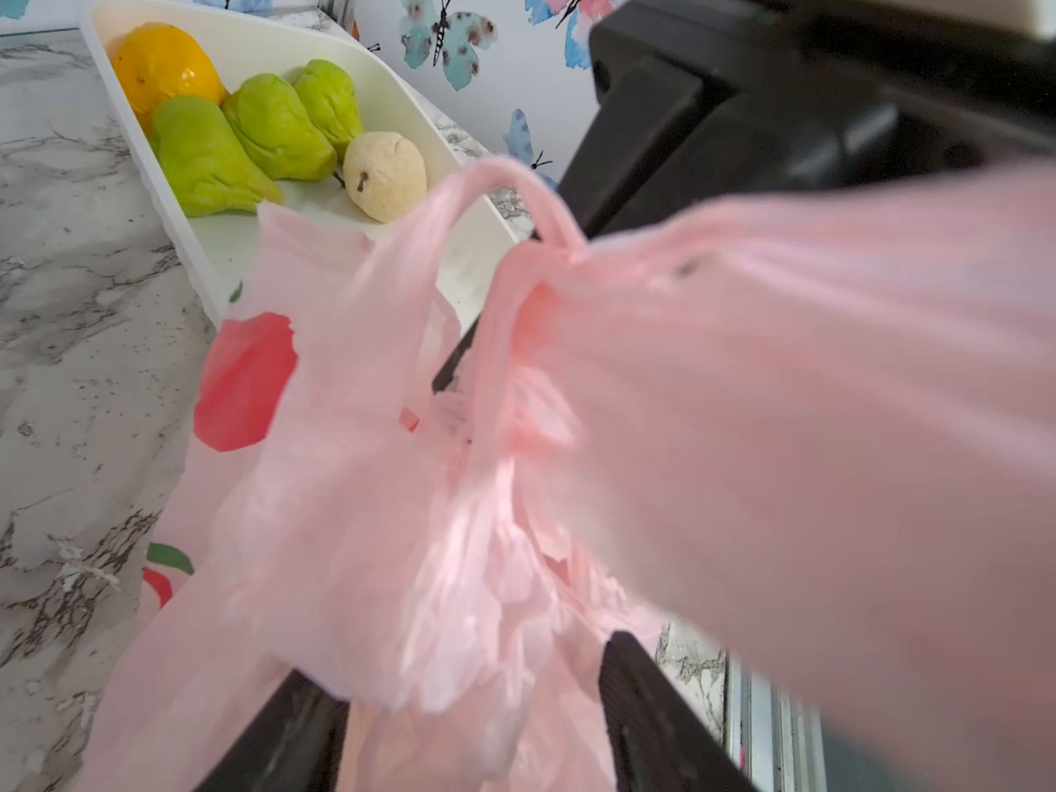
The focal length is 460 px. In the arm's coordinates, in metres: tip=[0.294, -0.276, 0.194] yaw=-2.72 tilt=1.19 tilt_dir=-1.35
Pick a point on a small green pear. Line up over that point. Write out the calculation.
Small green pear: pixel (213, 178)
Where the gripper would land: (309, 727)
Gap right in the image ≈ -0.132 m
Gap up in the image ≈ 0.283 m
Image right, in the arm's axes = (cos(yaw), sin(yaw)) = (cos(-2.72), sin(-2.72)) = (-0.912, -0.409)
Image up, in the arm's axes = (-sin(yaw), cos(yaw)) = (0.409, -0.912)
Move = gap right · image right + gap up · image up = -0.132 · (-0.912, -0.409) + 0.283 · (0.409, -0.912) = (0.236, -0.204) m
Goal = tip + move = (0.294, -0.276) + (0.236, -0.204) = (0.530, -0.480) m
Distance to move = √(0.236² + (-0.204)²) = 0.312 m
Already lined up (within 0.02 m)? 0.312 ≥ 0.02, so no
